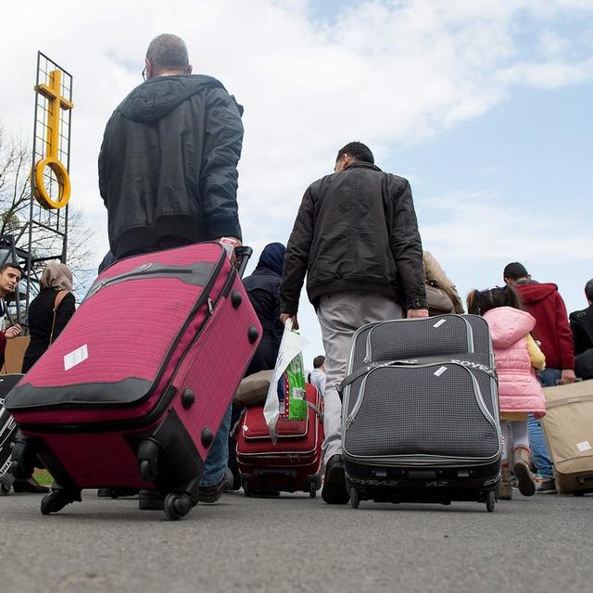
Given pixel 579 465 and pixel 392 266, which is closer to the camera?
pixel 392 266

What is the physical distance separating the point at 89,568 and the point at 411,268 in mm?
3272

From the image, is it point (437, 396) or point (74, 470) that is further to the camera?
point (437, 396)

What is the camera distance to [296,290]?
5.23m

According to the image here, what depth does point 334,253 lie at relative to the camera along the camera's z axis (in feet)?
16.6

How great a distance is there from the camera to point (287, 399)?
4926 mm

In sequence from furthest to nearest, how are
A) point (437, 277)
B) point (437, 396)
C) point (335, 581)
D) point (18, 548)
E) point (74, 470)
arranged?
1. point (437, 277)
2. point (437, 396)
3. point (74, 470)
4. point (18, 548)
5. point (335, 581)

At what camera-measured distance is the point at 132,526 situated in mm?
2875

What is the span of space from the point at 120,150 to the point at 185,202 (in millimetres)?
496

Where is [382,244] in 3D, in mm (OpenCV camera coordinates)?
(468, -286, 5012)

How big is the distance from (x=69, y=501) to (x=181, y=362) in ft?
2.59

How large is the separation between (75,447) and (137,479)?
24cm

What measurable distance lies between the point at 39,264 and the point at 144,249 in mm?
20335

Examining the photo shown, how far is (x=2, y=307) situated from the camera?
272 inches

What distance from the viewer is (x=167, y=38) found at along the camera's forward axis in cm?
465

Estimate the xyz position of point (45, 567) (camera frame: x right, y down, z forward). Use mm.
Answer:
(-523, 565, 1916)

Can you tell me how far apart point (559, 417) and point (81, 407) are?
4.52m

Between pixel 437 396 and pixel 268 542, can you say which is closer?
pixel 268 542

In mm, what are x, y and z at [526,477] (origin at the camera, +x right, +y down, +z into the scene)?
(1409, 1109, 5621)

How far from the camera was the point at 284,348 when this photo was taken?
4699 millimetres

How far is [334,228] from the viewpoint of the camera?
16.8 ft

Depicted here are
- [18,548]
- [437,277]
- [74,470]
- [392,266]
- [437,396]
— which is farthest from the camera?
[437,277]

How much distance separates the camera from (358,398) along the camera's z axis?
428 cm
